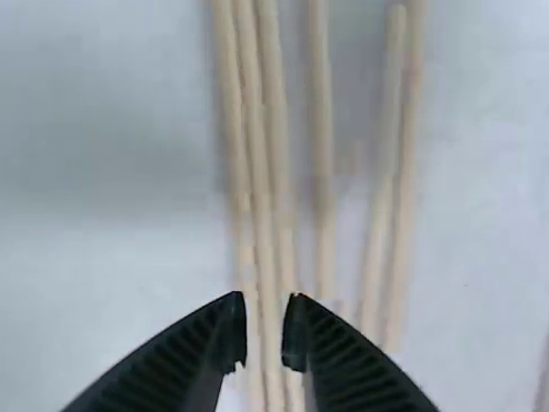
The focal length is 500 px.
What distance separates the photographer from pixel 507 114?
0.162m

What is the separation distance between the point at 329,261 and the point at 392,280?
0.076ft

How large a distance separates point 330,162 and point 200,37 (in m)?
0.053

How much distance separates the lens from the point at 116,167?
5.73 inches

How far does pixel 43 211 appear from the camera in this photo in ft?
0.473

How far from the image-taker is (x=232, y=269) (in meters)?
0.156

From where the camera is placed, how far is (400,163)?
15.9 cm

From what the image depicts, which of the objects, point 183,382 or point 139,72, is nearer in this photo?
point 183,382

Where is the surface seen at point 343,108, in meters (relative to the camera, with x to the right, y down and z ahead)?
(0.021, -0.030, 0.154)

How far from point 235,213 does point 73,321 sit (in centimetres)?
5.9

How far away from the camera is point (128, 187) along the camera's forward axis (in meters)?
0.147

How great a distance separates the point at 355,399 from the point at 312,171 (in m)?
0.079

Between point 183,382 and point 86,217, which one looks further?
point 86,217

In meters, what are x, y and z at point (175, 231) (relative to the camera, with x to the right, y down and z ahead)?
(-0.030, 0.008, 0.151)

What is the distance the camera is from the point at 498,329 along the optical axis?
0.176 m

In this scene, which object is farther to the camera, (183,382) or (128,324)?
(128,324)

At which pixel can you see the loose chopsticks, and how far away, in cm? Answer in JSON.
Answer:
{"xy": [260, 130], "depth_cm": 15.0}

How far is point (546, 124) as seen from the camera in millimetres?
165
